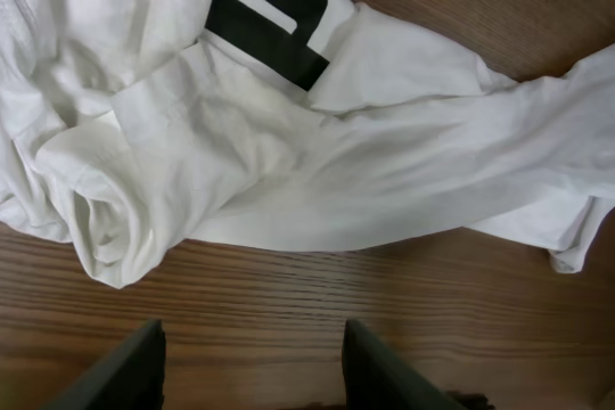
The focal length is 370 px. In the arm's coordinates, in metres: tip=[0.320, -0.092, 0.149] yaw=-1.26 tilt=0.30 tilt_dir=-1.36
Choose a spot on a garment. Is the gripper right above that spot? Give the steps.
Garment: pixel (156, 140)
Where the gripper would land: (194, 177)
Error right in the image ≈ -0.016 m
Error up in the image ≈ 0.022 m
Image right, in the arm's axes = (cos(yaw), sin(yaw)) = (cos(-1.26), sin(-1.26)) = (0.306, -0.952)
Image up, in the arm's axes = (-sin(yaw), cos(yaw)) = (0.952, 0.306)
Move = error right × image right + error up × image up = -0.016 × (0.306, -0.952) + 0.022 × (0.952, 0.306) = (0.016, 0.022) m
New position = tip + move = (0.320, -0.092) + (0.016, 0.022) = (0.336, -0.070) m
Distance to move = √(0.016² + 0.022²) = 0.027 m
Lined up (within 0.02 m)? 0.027 ≥ 0.02, so no
